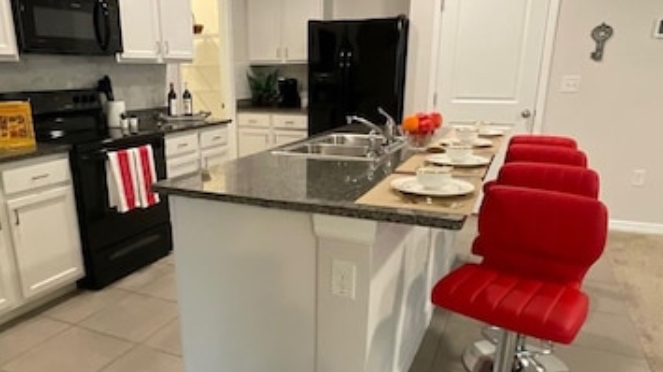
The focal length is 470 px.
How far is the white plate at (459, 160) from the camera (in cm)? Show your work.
Edges: (426, 159), (491, 159)
True span ≈ 27.0 cm
Span in the image = 491 - 426 = 65 px
Distance from the camera = focal length × true span / span in the image = 470 × 27.0 / 65 = 195.2 cm
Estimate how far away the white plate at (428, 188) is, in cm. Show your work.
Edges: (391, 186), (475, 187)
True span ≈ 26.4 cm
Span in the image = √((475 - 391)² + (187 - 186)²) = 84 px
Distance from the camera = focal length × true span / span in the image = 470 × 26.4 / 84 = 147.7 cm
